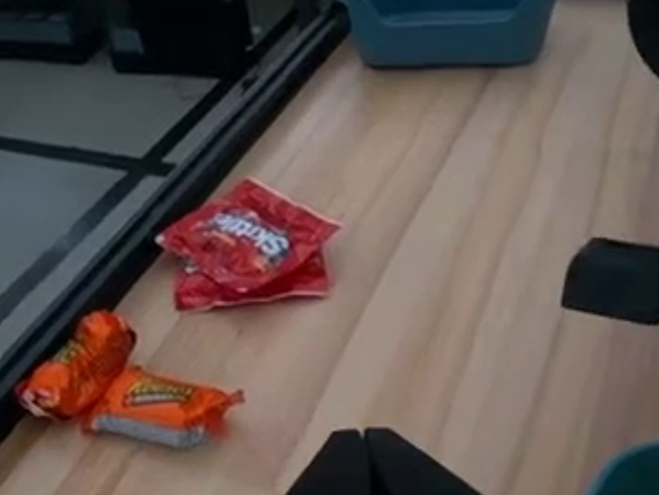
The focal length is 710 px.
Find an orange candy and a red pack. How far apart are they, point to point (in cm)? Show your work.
Orange candy: pixel (60, 390), depth ≈ 32.2 cm
Red pack: pixel (251, 234), depth ≈ 38.5 cm
Gap across the image ≈ 11.5 cm
Depth gap = 38.5 − 32.2 = 6.3 cm
Distance = √(gap across the image² + depth gap²) = √(11.5² + 6.3²) = 13.1 cm
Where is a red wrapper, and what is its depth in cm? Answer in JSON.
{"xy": [203, 293], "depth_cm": 37.8}
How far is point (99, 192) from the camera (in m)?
2.069
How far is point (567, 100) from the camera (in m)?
0.478
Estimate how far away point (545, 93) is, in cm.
48.9
